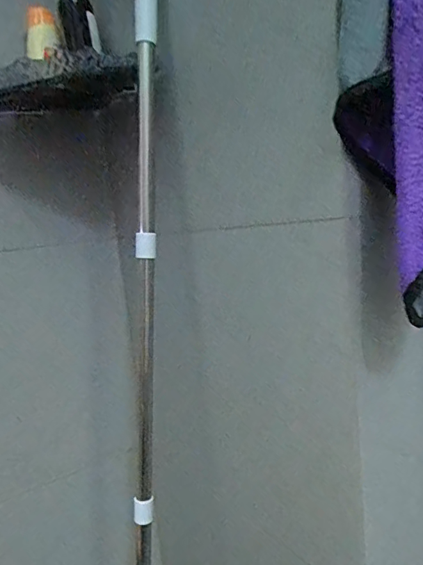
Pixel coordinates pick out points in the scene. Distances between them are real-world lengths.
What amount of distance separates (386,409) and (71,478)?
2.028ft

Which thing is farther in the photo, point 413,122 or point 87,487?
point 87,487

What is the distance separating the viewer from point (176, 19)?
1.860 ft

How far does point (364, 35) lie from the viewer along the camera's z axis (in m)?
0.355

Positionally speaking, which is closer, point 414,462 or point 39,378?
point 414,462

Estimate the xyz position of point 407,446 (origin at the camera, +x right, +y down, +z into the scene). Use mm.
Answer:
(218, 182, 491)

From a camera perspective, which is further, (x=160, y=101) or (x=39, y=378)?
(x=39, y=378)

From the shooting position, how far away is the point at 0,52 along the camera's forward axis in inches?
27.09

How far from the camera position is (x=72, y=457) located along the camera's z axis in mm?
826

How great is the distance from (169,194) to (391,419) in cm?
37.8

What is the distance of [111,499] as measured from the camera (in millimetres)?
879

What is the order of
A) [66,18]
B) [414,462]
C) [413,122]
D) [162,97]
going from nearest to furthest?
[413,122], [414,462], [162,97], [66,18]

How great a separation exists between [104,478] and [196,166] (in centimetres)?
62.1

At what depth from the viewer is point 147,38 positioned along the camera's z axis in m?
0.568

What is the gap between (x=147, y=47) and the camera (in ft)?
1.865

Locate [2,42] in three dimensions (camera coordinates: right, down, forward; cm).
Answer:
(-30.7, -35.1, 69.3)

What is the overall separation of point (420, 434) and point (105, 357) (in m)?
0.551

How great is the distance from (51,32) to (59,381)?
56.9 centimetres

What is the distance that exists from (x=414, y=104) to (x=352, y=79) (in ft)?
0.166

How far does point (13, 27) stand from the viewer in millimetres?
727

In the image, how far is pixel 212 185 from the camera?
612 millimetres

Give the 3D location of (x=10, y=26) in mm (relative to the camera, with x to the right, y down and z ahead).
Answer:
(-304, -386, 715)

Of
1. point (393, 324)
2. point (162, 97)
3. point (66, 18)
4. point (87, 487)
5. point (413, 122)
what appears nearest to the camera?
point (413, 122)
